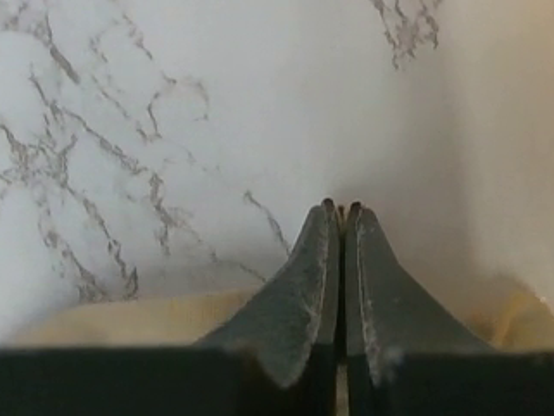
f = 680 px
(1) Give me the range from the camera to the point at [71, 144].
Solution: The depth is 16.7 centimetres.
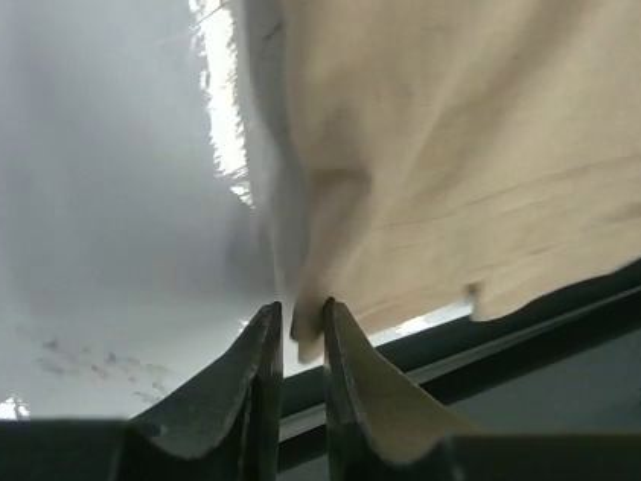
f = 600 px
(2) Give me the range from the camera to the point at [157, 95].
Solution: The depth is 12.2 centimetres.
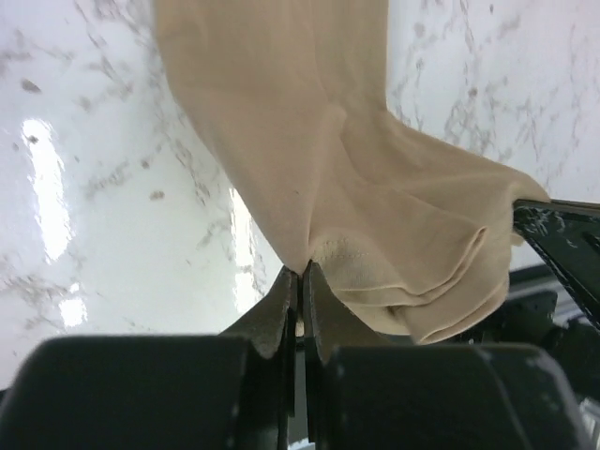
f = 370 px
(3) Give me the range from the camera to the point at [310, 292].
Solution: The depth is 11.0 centimetres.
